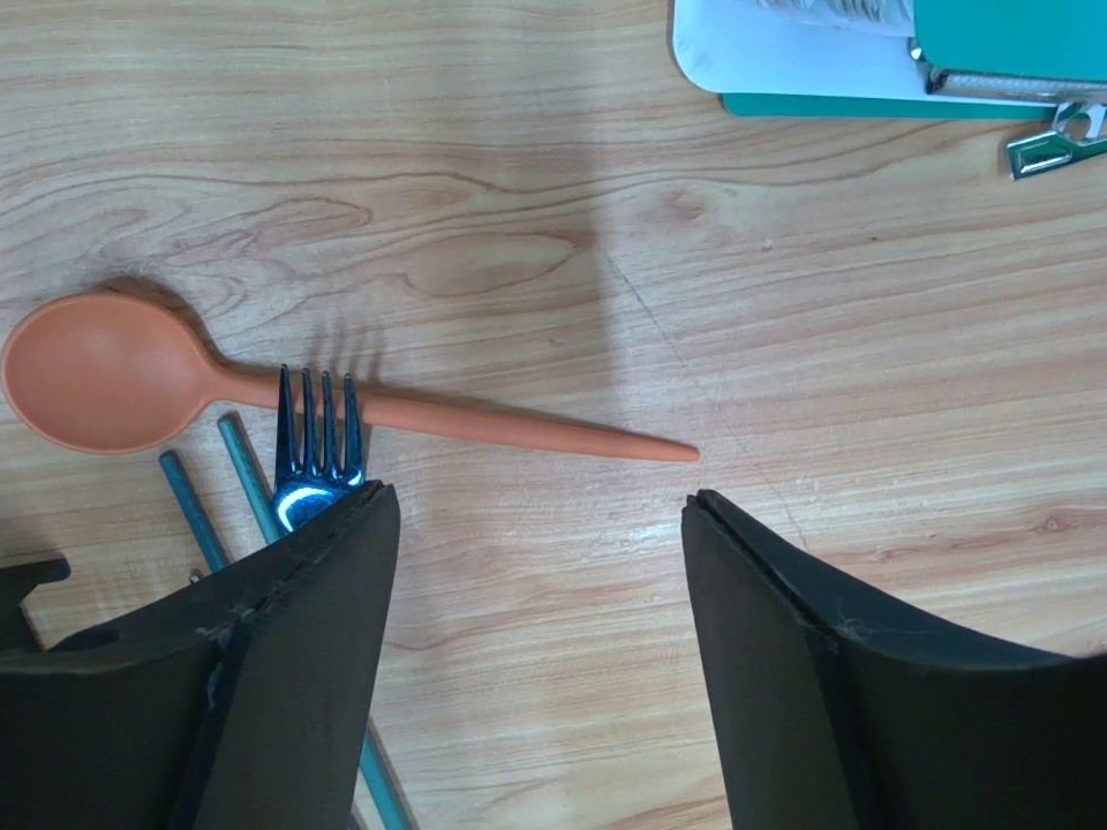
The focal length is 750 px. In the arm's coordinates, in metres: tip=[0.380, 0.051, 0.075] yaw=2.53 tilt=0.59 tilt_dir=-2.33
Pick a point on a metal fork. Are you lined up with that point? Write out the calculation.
Metal fork: pixel (317, 442)
Going straight down, the gripper lands at: (517, 412)
Offset right in the picture ≈ -0.053 m
Offset up in the picture ≈ -0.006 m
Picture right, in the arm's axes = (cos(yaw), sin(yaw)) = (cos(2.53), sin(2.53)) = (-0.819, 0.574)
Picture up, in the arm's axes = (-sin(yaw), cos(yaw)) = (-0.574, -0.819)
Move = offset right × picture right + offset up × picture up = -0.053 × (-0.819, 0.574) + (-0.006) × (-0.574, -0.819) = (0.047, -0.026) m
Target = tip + move = (0.380, 0.051) + (0.047, -0.026) = (0.427, 0.025) m
Distance to move = √(0.047² + (-0.026)²) = 0.054 m
Lined up (within 0.02 m)? 0.054 ≥ 0.02, so no
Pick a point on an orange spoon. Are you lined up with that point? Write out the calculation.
Orange spoon: pixel (106, 372)
Going straight down, the gripper lands at: (517, 412)
Offset right in the picture ≈ -0.102 m
Offset up in the picture ≈ 0.016 m
Picture right, in the arm's axes = (cos(yaw), sin(yaw)) = (cos(2.53), sin(2.53)) = (-0.819, 0.574)
Picture up, in the arm's axes = (-sin(yaw), cos(yaw)) = (-0.574, -0.819)
Move = offset right × picture right + offset up × picture up = -0.102 × (-0.819, 0.574) + 0.016 × (-0.574, -0.819) = (0.074, -0.072) m
Target = tip + move = (0.380, 0.051) + (0.074, -0.072) = (0.454, -0.021) m
Distance to move = √(0.074² + (-0.072)²) = 0.103 m
Lined up (within 0.02 m)? 0.103 ≥ 0.02, so no
